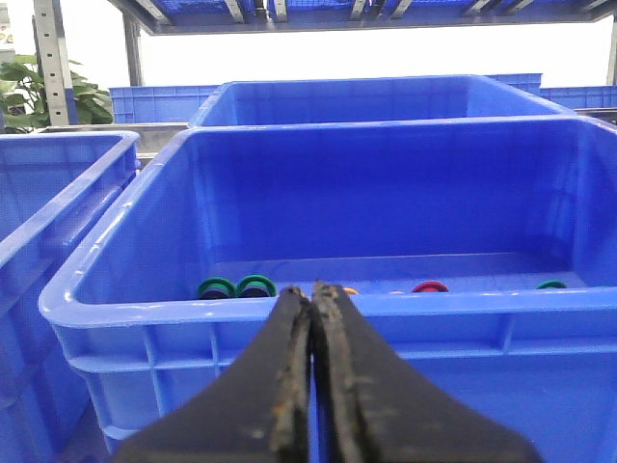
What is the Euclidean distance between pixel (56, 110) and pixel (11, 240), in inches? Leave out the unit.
47.0
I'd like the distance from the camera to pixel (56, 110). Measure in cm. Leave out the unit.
131.0
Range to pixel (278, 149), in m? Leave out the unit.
0.496
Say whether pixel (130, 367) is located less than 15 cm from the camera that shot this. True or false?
False
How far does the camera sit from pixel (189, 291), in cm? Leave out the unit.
44.2
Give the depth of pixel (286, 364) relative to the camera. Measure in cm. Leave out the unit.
7.9
